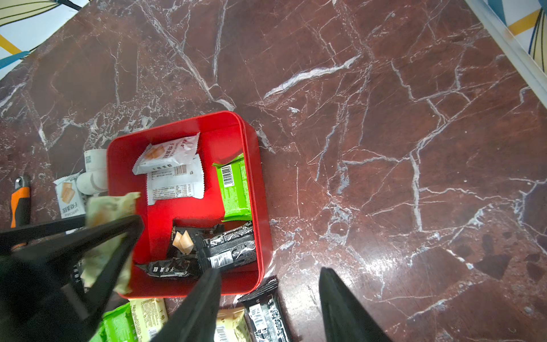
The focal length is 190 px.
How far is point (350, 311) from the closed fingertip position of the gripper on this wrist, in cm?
4.1

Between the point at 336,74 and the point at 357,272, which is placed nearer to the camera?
the point at 357,272

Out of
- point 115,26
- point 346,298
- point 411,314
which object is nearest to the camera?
point 346,298

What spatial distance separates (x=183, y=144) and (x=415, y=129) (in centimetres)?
29.5

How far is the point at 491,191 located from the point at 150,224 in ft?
1.410

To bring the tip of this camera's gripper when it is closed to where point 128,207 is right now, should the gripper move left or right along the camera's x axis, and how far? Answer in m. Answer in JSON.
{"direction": "left", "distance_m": 0.127}

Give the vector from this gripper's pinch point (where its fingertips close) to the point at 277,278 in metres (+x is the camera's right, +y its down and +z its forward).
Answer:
(0.010, 0.082, 0.153)

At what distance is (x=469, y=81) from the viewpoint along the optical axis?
0.712 ft

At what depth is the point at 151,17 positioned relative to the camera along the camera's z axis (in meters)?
0.318

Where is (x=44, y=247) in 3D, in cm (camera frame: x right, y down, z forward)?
(-12.6, 4.2, 10.8)

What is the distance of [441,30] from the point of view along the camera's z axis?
0.226m

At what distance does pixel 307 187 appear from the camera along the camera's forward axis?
0.247 meters

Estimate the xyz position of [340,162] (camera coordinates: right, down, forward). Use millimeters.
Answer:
(90, -6, 240)

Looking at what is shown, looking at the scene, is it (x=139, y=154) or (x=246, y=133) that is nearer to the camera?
(x=246, y=133)

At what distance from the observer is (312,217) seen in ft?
0.798

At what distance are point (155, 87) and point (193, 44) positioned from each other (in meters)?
0.087

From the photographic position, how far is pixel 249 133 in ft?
0.742

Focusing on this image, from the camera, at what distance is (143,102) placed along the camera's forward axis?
0.311m

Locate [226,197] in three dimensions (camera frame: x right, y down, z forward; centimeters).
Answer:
(-5.5, 3.6, 25.2)

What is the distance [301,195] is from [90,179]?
1.006 feet

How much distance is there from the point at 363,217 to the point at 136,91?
0.383m

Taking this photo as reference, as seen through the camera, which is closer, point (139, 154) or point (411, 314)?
point (411, 314)

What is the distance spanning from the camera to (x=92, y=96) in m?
0.335

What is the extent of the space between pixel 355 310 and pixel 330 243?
0.180 m

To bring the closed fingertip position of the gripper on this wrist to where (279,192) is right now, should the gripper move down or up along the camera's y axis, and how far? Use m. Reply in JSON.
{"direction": "up", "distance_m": 0.021}

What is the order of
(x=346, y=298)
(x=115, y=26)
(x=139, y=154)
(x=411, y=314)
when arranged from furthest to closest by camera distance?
(x=115, y=26) → (x=139, y=154) → (x=411, y=314) → (x=346, y=298)

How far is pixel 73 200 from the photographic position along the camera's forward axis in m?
0.310
